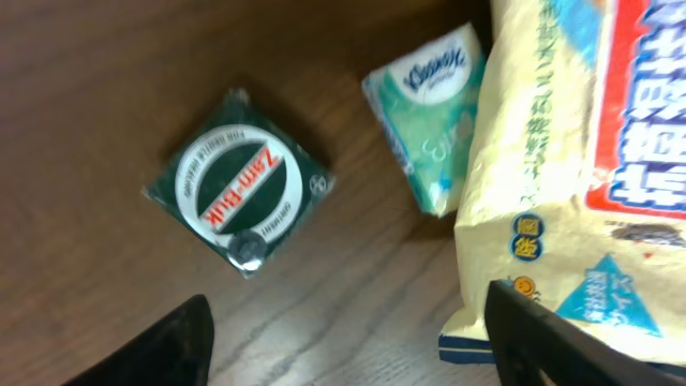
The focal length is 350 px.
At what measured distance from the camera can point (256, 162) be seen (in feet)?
0.512

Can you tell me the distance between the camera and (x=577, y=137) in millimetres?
132

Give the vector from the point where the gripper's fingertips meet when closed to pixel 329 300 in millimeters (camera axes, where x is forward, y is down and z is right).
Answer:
(99, 26, -6)

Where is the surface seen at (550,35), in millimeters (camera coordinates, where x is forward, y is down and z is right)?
(124, -56, 76)

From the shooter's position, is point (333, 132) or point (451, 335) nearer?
point (451, 335)

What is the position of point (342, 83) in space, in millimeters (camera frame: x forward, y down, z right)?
(179, -56, 1)

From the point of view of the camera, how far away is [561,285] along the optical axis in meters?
0.135

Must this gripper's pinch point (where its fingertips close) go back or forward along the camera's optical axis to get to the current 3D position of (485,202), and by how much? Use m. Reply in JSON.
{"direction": "forward", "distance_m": 0.052}

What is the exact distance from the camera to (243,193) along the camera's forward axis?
157 millimetres

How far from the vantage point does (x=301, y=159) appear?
0.160m

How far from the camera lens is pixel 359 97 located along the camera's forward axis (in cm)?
18.1

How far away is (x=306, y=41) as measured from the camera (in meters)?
0.174

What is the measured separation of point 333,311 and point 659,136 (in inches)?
6.42

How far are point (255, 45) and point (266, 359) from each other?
0.169 m

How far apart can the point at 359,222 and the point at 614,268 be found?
11.1 centimetres

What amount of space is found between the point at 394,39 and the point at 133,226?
166 mm

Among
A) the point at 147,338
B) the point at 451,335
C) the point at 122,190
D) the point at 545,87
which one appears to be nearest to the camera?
the point at 147,338

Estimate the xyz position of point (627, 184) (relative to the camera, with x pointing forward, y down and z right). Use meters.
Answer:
(0.129, -0.003, 0.108)

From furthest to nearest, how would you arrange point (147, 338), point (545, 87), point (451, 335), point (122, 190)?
point (122, 190) > point (451, 335) > point (545, 87) > point (147, 338)

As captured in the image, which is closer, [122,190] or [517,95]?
[517,95]

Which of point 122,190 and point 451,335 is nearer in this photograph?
point 451,335

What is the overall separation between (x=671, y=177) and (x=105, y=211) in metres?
0.244

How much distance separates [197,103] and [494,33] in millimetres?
138

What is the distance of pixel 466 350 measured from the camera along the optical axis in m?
0.152

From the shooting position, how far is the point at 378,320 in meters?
0.199

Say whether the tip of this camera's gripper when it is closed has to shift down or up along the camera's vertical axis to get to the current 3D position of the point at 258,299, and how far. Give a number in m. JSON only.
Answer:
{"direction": "down", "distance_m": 0.024}

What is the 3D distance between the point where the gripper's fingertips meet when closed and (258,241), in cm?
7.8
